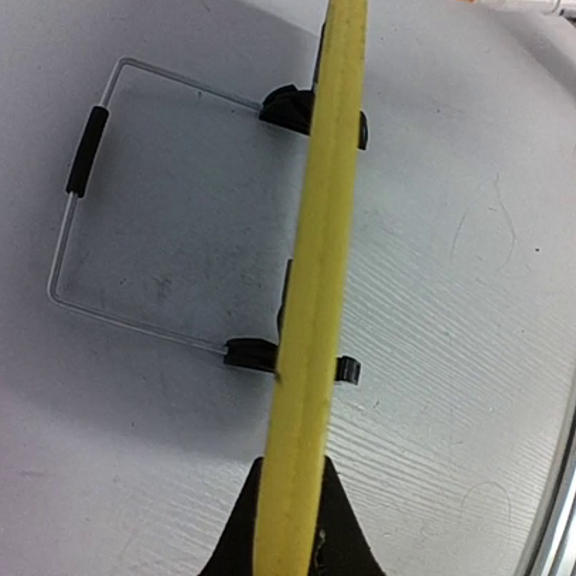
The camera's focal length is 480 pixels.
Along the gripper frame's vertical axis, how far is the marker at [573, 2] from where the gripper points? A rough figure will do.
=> up by 10 centimetres
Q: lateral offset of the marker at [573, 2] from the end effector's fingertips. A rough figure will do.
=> right by 8 centimetres
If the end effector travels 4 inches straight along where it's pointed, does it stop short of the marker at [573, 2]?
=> no
